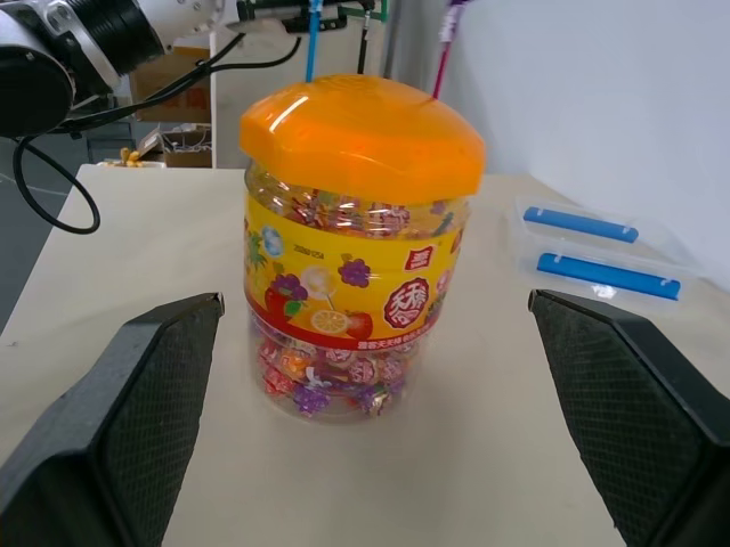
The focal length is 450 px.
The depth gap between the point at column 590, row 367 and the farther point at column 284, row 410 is 22.5 cm.
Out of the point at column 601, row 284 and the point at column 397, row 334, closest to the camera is the point at column 397, row 334.
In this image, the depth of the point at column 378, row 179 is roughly 20.8 cm.
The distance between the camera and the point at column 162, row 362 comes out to 7.0 cm.
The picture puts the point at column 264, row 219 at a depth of 23.1 cm.
